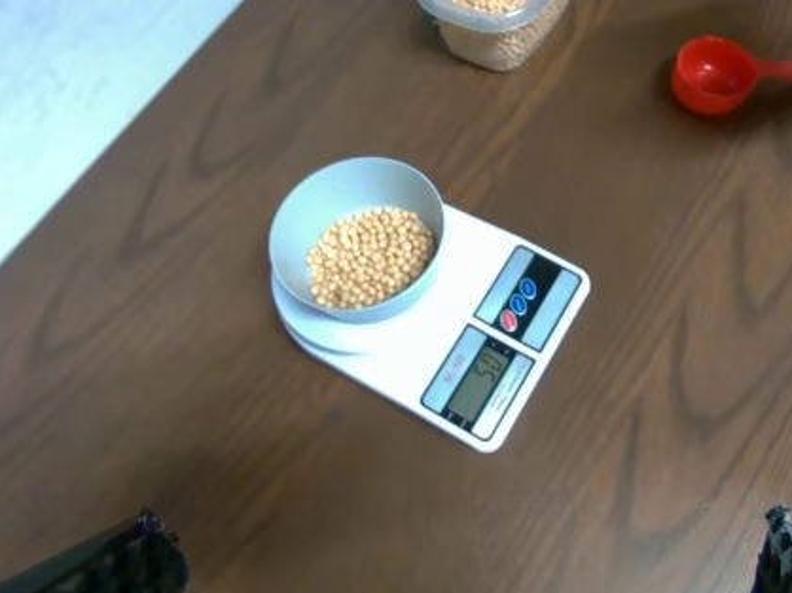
Fingertips: closer than 900 millimetres to the small round pale bluish-white bowl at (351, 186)?

Yes

Fingertips: closer than 800 millimetres to the scale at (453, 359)?

Yes

